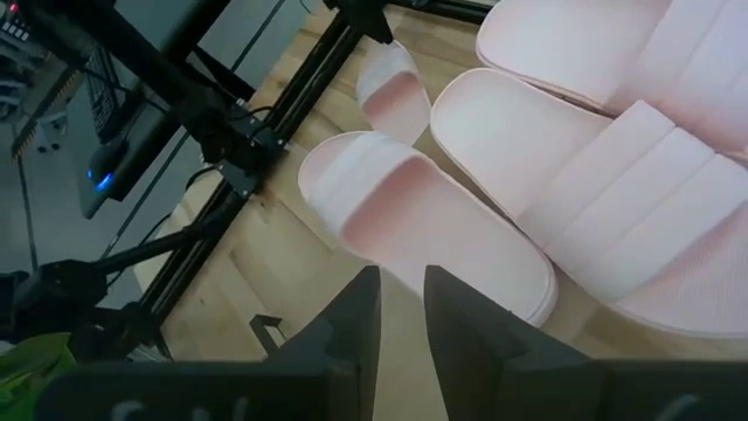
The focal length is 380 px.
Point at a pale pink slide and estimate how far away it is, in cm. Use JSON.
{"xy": [616, 191], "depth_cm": 20.0}
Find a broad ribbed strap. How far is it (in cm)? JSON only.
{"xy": [375, 156], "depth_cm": 29.8}
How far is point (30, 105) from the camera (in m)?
4.172
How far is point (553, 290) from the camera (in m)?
0.228
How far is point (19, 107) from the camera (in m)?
4.164
